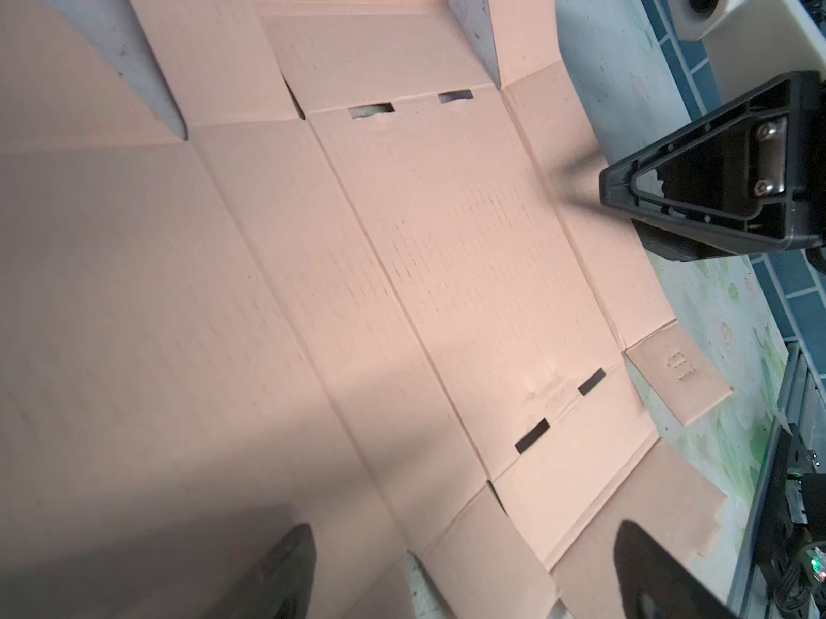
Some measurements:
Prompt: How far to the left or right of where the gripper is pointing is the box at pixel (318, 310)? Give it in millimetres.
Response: Should be 47 millimetres to the left.

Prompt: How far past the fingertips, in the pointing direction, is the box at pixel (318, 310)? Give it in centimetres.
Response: About 4.8 centimetres along the axis.

